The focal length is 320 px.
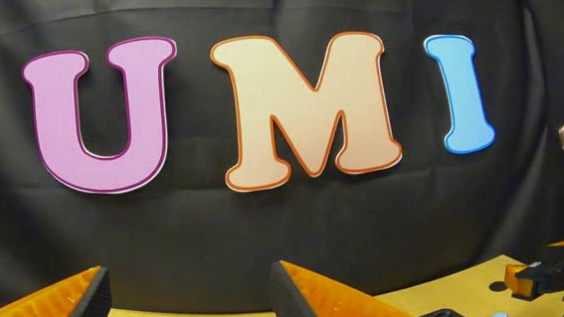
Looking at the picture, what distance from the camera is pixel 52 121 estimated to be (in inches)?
18.27

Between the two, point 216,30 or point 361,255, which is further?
point 361,255

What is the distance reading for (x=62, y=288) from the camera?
10.1 centimetres

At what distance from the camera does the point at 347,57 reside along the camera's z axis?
566 mm

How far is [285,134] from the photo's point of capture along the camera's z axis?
1.785 feet

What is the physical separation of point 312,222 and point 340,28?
41.6 centimetres

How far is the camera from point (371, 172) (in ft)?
1.886

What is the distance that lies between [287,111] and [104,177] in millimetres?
345

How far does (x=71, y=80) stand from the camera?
468mm

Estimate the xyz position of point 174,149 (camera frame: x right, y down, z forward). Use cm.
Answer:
(-18.0, -1.6, 51.2)

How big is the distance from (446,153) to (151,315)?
27.55 inches

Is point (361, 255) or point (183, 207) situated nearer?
point (183, 207)

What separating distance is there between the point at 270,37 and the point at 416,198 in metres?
0.447

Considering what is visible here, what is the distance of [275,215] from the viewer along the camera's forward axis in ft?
1.820

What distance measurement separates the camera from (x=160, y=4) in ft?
1.697

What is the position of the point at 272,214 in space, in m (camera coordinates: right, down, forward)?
(-0.014, 0.111, 0.554)

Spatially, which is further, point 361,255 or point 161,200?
point 361,255

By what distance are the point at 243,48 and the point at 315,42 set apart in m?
0.141

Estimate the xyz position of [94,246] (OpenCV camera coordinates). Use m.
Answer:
(-0.337, 0.201, 0.503)

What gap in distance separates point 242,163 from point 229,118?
89mm

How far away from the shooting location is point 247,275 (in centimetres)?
56.5
